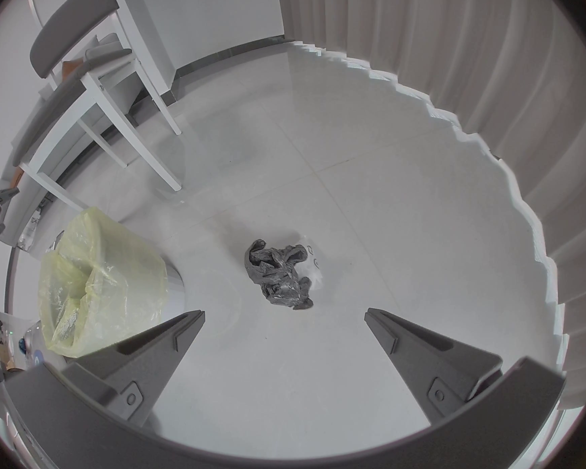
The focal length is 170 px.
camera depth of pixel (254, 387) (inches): 11.2
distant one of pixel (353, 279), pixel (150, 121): pixel (150, 121)
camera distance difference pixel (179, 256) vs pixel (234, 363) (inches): 3.9
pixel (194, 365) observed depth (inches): 12.0
